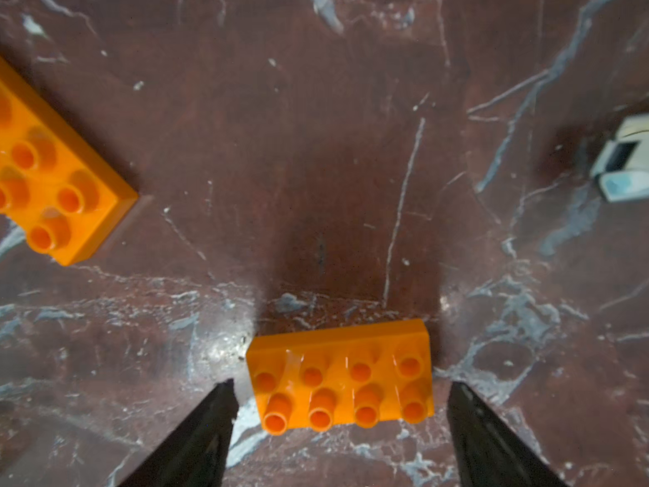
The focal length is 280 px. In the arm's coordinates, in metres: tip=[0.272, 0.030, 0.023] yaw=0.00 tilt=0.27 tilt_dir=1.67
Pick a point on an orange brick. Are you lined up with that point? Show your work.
Orange brick: at (344, 375)
Spot straight below the gripper: (341, 396)
Offset right in the image ≈ 0.001 m
Offset up in the image ≈ 0.008 m
Image right, in the arm's axes = (cos(yaw), sin(yaw)) = (cos(0.00), sin(0.00)) = (1.000, 0.000)
Image up, in the arm's axes = (-sin(yaw), cos(yaw)) = (0.000, 1.000)
Move = offset right * image right + offset up * image up = 0.001 * (1.000, 0.000) + 0.008 * (0.000, 1.000) = (0.001, 0.008) m
Target = tip + move = (0.272, 0.030) + (0.001, 0.008) = (0.273, 0.038) m
Distance to move = sqrt(0.001^2 + 0.008^2) = 0.008 m
Lined up (within 0.02 m)? 0.008 < 0.02, so yes
